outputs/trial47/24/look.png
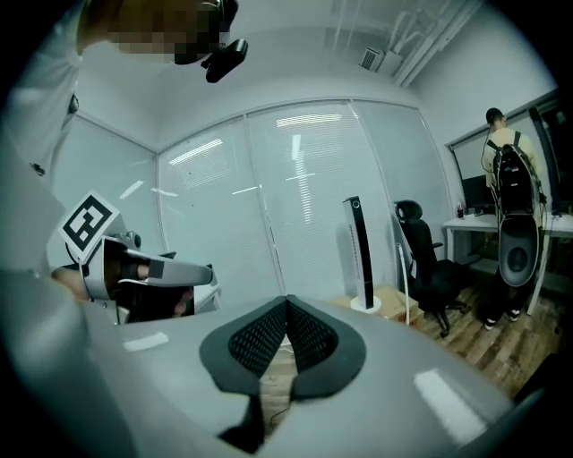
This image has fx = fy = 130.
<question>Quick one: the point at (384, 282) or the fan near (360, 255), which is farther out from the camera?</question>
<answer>The point at (384, 282).</answer>
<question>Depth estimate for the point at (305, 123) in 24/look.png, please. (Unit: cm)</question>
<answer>Roughly 111.5 cm.</answer>
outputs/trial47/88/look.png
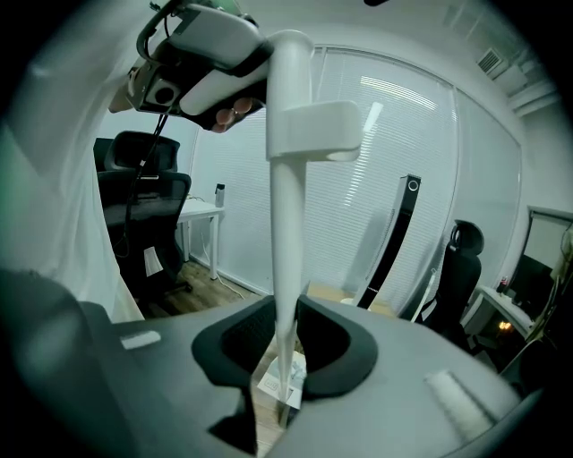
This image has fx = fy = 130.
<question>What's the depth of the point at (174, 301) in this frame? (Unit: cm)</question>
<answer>Roughly 86.8 cm.</answer>
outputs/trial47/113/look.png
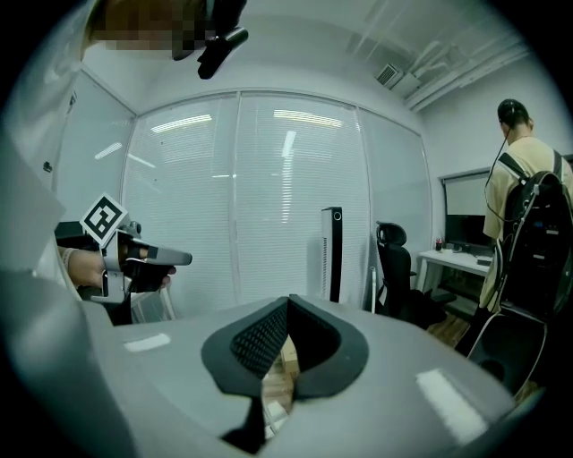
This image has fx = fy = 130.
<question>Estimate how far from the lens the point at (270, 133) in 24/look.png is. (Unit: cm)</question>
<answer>Roughly 112.9 cm.</answer>
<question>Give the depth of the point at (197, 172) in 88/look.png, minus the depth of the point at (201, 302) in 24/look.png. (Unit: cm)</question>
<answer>36.1 cm.</answer>
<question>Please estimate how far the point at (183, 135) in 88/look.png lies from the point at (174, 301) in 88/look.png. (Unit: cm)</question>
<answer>Roughly 159.4 cm.</answer>
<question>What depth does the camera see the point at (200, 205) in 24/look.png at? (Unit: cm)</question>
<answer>Roughly 117.4 cm.</answer>
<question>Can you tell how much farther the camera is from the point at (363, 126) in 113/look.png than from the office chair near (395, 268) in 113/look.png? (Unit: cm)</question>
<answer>Roughly 31.4 cm.</answer>
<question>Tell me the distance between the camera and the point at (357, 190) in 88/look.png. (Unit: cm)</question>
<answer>Roughly 82.1 cm.</answer>
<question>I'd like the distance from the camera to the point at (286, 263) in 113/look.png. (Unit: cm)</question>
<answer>Roughly 103.6 cm.</answer>
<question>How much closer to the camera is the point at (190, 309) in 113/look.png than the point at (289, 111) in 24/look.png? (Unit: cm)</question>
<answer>17.0 cm.</answer>
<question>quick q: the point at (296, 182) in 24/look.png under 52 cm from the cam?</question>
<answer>No.</answer>
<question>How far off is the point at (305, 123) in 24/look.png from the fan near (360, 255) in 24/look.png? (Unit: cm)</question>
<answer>Roughly 128.0 cm.</answer>
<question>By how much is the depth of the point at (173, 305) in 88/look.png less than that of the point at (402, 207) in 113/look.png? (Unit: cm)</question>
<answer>31.5 cm.</answer>
